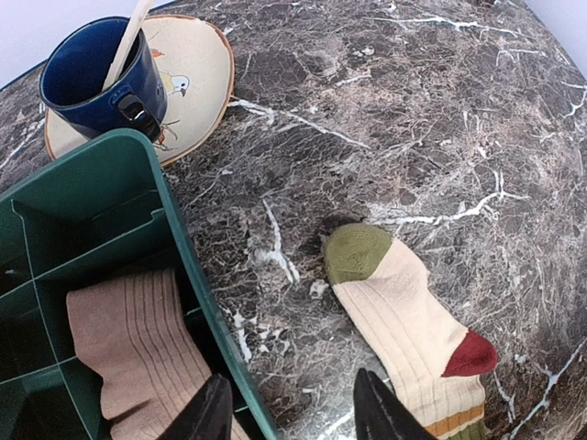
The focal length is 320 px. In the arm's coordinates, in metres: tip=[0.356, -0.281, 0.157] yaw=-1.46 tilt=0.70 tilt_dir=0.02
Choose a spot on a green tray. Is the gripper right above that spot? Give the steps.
Green tray: at (98, 213)
Spot straight below the gripper: (276, 341)
Gap right in the picture ≈ -0.154 m
Gap up in the picture ≈ 0.101 m
Picture right, in the arm's axes = (cos(yaw), sin(yaw)) = (cos(-1.46), sin(-1.46)) = (0.111, -0.994)
Picture up, in the arm's axes = (-sin(yaw), cos(yaw)) = (0.994, 0.111)
Move = gap right × picture right + gap up × picture up = -0.154 × (0.111, -0.994) + 0.101 × (0.994, 0.111) = (0.083, 0.164) m
New position = tip + move = (0.356, -0.281) + (0.083, 0.164) = (0.439, -0.117) m
Length of the move = √(0.083² + 0.164²) = 0.184 m
Lined up (within 0.02 m)? 0.184 ≥ 0.02, so no
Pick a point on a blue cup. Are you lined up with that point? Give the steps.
Blue cup: at (76, 68)
Spot straight below the gripper: (276, 341)
Gap right in the picture ≈ -0.170 m
Gap up in the picture ≈ 0.207 m
Picture right, in the arm's axes = (cos(yaw), sin(yaw)) = (cos(-1.46), sin(-1.46)) = (0.111, -0.994)
Picture up, in the arm's axes = (-sin(yaw), cos(yaw)) = (0.994, 0.111)
Move = gap right × picture right + gap up × picture up = -0.170 × (0.111, -0.994) + 0.207 × (0.994, 0.111) = (0.187, 0.192) m
New position = tip + move = (0.356, -0.281) + (0.187, 0.192) = (0.543, -0.089) m
Length of the move = √(0.187² + 0.192²) = 0.268 m
Lined up (within 0.02 m)? 0.268 ≥ 0.02, so no
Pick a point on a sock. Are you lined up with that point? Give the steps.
Sock: at (131, 336)
Spot straight below the gripper: (276, 341)
Gap right in the picture ≈ -0.086 m
Gap up in the picture ≈ 0.007 m
Picture right, in the arm's axes = (cos(yaw), sin(yaw)) = (cos(-1.46), sin(-1.46)) = (0.111, -0.994)
Picture up, in the arm's axes = (-sin(yaw), cos(yaw)) = (0.994, 0.111)
Move = gap right × picture right + gap up × picture up = -0.086 × (0.111, -0.994) + 0.007 × (0.994, 0.111) = (-0.003, 0.086) m
New position = tip + move = (0.356, -0.281) + (-0.003, 0.086) = (0.353, -0.195) m
Length of the move = √((-0.003)² + 0.086²) = 0.086 m
Lined up (within 0.02 m)? 0.086 ≥ 0.02, so no
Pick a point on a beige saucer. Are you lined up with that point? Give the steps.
Beige saucer: at (190, 49)
Spot straight below the gripper: (276, 341)
Gap right in the picture ≈ -0.086 m
Gap up in the picture ≈ 0.269 m
Picture right, in the arm's axes = (cos(yaw), sin(yaw)) = (cos(-1.46), sin(-1.46)) = (0.111, -0.994)
Picture up, in the arm's axes = (-sin(yaw), cos(yaw)) = (0.994, 0.111)
Move = gap right × picture right + gap up × picture up = -0.086 × (0.111, -0.994) + 0.269 × (0.994, 0.111) = (0.258, 0.115) m
New position = tip + move = (0.356, -0.281) + (0.258, 0.115) = (0.614, -0.166) m
Length of the move = √(0.258² + 0.115²) = 0.282 m
Lined up (within 0.02 m)? 0.282 ≥ 0.02, so no
